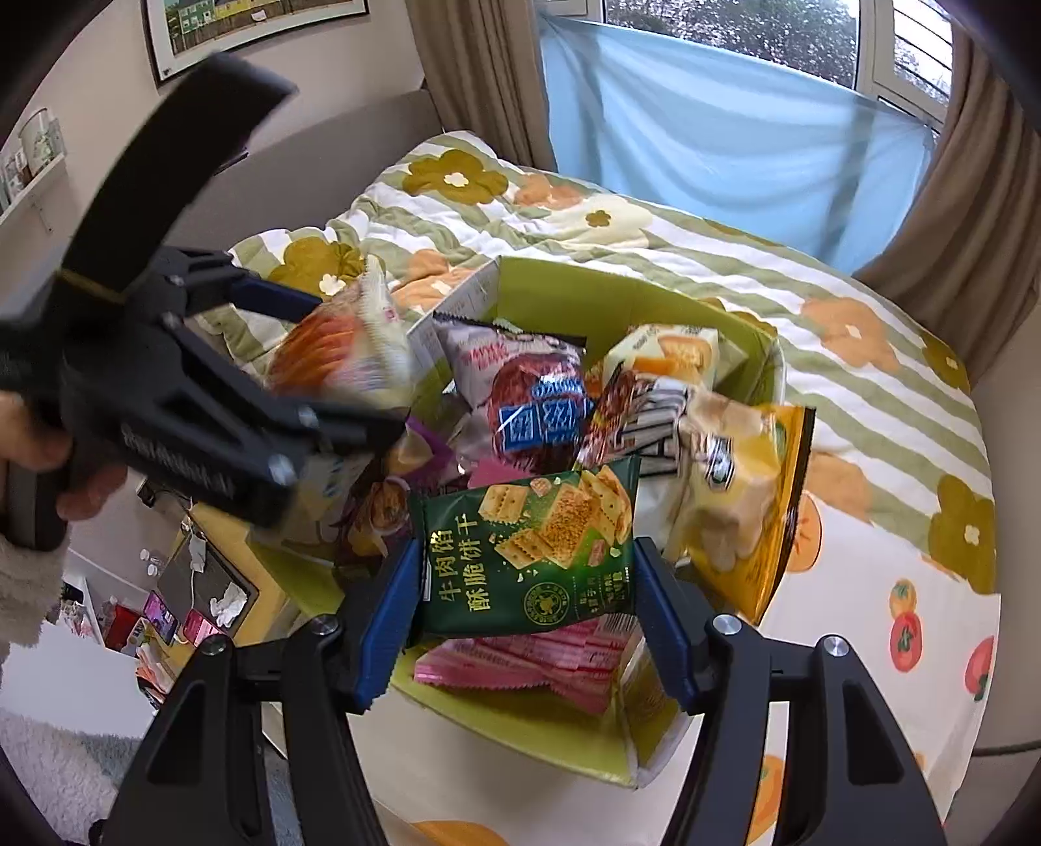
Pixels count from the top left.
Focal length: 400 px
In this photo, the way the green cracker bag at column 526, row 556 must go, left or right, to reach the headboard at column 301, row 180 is left.
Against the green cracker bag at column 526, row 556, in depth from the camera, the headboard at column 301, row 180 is farther.
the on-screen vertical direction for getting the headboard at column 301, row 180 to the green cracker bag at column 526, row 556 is down
